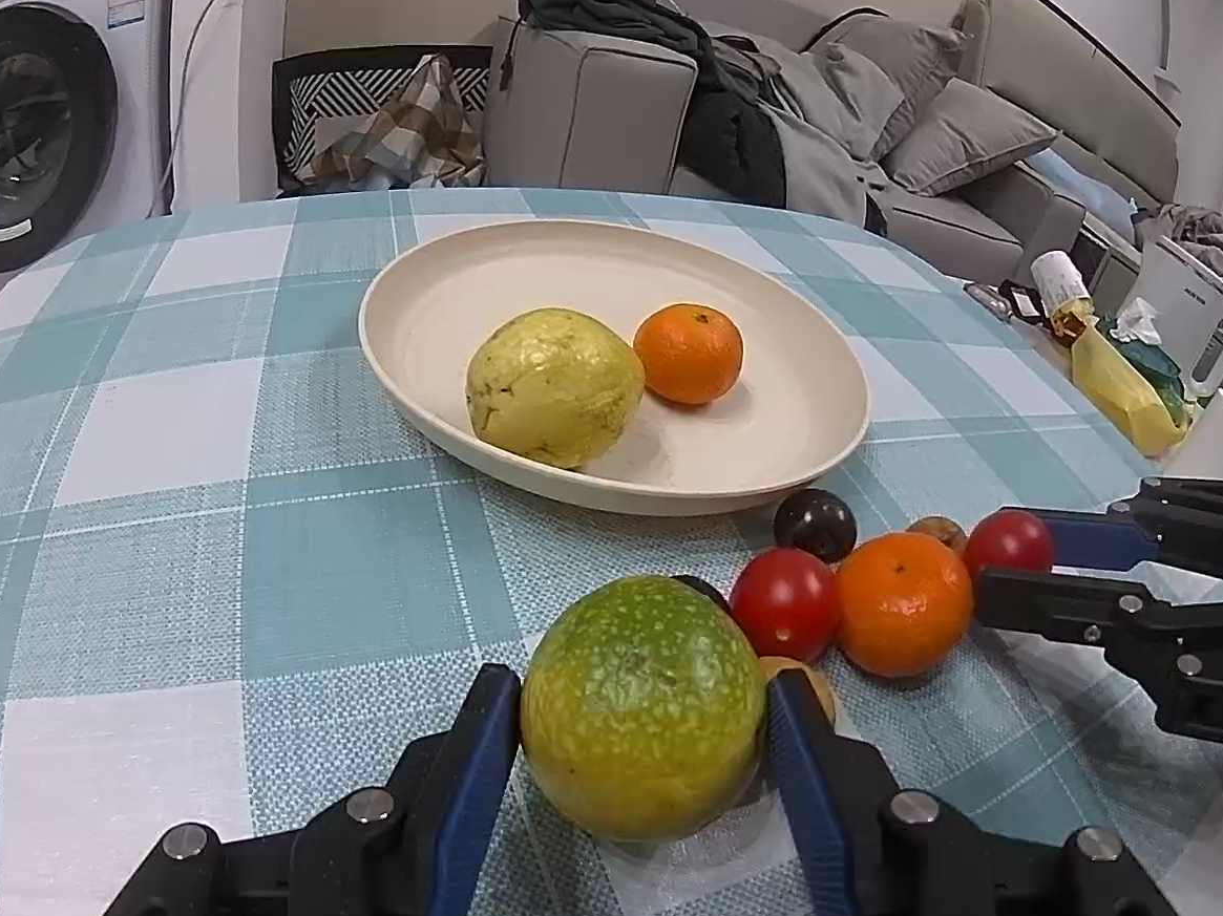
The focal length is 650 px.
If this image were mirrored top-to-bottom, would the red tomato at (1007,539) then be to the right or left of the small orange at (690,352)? right
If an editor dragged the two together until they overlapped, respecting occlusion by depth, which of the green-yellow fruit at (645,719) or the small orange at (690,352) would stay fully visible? the green-yellow fruit
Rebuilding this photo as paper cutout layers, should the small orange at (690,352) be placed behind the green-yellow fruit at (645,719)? yes
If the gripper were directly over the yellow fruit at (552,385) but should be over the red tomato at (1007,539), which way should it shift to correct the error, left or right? right
